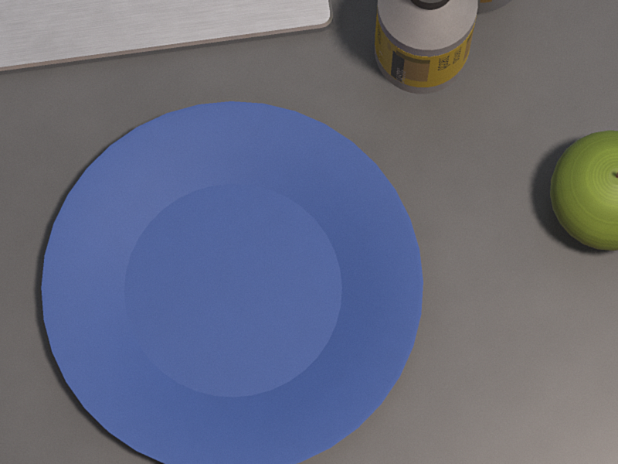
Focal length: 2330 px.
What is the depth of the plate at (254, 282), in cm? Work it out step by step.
Physical span: about 24.7 cm
Endpoints: (42, 282), (422, 282)
Span in the image = 422 - 42 = 380 px
Distance = focal length * physical span / span in the image = 2330 * 24.7 / 380 = 151.4 cm
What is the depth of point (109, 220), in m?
1.525
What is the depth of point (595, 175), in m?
1.469
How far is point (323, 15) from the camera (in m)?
1.556
